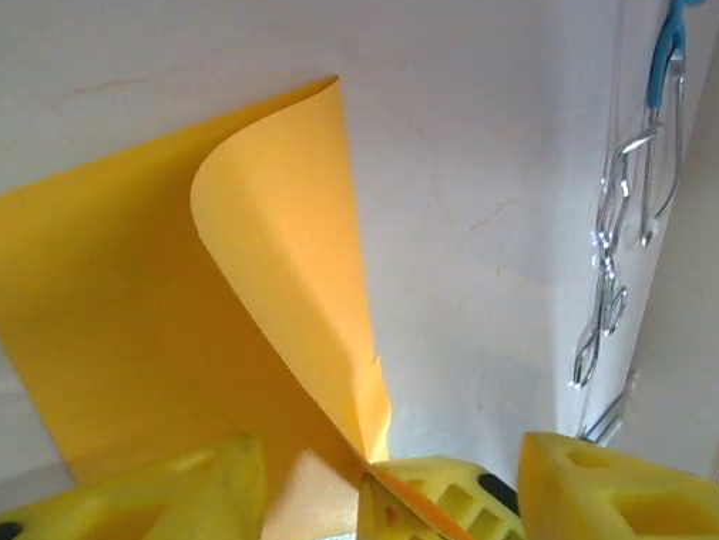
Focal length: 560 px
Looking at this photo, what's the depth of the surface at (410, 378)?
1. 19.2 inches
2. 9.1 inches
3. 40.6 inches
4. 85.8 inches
2
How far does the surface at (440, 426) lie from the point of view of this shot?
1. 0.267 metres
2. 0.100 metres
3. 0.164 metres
1
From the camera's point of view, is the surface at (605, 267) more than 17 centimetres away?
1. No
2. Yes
2
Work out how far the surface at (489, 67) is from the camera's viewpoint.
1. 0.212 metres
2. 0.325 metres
1
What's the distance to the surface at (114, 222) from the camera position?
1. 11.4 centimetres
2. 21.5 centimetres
1
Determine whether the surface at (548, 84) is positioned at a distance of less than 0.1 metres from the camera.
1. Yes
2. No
2
